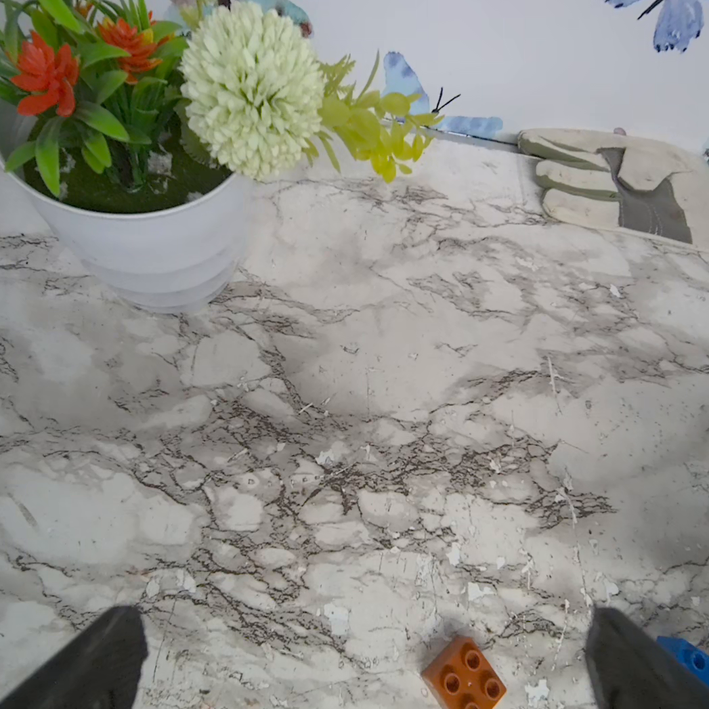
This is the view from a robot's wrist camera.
Query: gap between jaw tips and the white flower pot at [168, 256]? Round it.
Result: 21 cm
Query: gap between jaw tips and the orange lego brick at [466, 685]? Round it.
Result: 19 cm
